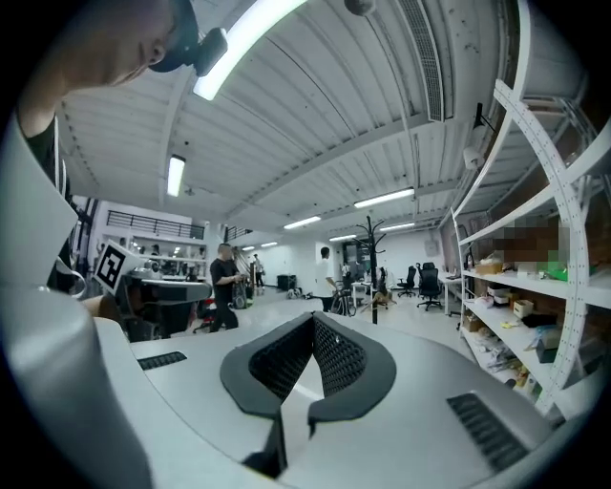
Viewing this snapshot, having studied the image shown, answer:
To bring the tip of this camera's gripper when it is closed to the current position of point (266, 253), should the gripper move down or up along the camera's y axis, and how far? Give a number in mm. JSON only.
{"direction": "down", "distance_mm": 485}

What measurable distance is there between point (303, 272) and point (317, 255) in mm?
960

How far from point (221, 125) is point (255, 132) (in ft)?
1.436

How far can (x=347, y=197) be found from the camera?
3.417 meters

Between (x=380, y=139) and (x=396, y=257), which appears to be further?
(x=396, y=257)

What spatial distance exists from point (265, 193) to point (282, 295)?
4.266 meters

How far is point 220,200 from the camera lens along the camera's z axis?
322.8 centimetres

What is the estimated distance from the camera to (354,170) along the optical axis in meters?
2.402

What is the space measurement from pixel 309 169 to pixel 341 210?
2161 mm

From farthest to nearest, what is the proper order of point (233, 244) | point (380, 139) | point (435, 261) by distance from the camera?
point (233, 244) > point (435, 261) > point (380, 139)

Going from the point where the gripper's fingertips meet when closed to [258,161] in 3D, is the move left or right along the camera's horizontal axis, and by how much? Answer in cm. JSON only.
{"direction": "left", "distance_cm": 85.3}

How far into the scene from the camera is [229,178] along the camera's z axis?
7.989ft

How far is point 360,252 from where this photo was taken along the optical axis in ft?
19.096

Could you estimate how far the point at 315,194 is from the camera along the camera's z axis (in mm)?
3262

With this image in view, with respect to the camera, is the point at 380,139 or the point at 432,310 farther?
the point at 432,310

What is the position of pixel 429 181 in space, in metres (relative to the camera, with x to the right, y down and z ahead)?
(2.647, -1.346, 2.522)

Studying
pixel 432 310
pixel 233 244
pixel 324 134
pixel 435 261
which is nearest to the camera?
pixel 324 134

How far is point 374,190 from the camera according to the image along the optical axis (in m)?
3.072

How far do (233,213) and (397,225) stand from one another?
5355 mm

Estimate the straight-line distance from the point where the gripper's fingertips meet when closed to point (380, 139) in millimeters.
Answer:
2060

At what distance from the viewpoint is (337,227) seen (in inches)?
229.52

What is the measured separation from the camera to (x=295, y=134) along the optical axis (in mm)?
1627

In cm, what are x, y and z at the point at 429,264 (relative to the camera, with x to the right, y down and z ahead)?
(329.1, 60.7, 329.5)

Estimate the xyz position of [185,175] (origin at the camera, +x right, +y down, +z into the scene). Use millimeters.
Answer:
(-2398, -1288, 2093)

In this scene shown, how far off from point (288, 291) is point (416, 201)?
5572 mm

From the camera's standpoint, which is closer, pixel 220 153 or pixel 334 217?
pixel 220 153

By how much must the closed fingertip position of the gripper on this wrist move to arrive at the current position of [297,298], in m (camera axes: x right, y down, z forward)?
(-0.535, 2.286, 5.605)
